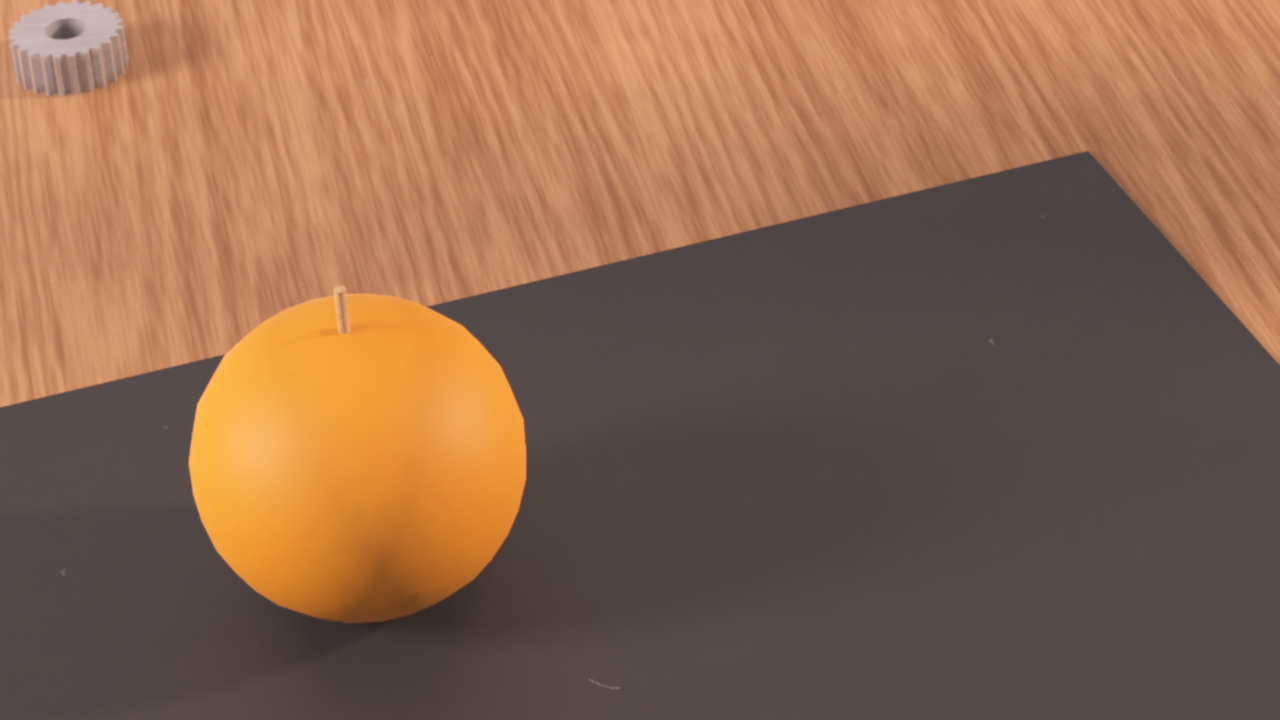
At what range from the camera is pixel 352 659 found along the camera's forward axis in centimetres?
74.0

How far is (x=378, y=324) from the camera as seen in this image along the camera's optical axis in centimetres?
72.7

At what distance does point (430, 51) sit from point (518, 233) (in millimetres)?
93

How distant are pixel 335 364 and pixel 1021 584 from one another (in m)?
0.152

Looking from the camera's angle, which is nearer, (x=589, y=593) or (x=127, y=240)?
(x=589, y=593)

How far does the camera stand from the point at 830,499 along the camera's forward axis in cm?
77.7

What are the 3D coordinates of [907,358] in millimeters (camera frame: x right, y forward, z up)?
(61, 819, 0)

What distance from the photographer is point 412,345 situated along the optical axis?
723mm

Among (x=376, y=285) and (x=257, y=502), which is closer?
(x=257, y=502)

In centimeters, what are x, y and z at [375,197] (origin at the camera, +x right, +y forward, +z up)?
(-6.6, 88.8, 4.0)

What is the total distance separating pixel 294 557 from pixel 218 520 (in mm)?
20

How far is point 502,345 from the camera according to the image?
0.831 m

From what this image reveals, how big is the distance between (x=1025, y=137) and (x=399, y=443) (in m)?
0.246

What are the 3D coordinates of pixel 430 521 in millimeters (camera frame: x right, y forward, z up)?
(-42, 715, -32)

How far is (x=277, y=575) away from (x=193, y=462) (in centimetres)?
3.1

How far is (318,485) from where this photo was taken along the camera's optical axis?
2.328ft

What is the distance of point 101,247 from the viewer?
87.5cm

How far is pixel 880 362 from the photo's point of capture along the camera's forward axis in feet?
2.685

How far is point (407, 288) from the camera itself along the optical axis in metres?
0.854

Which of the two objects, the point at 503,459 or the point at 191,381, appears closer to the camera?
the point at 503,459
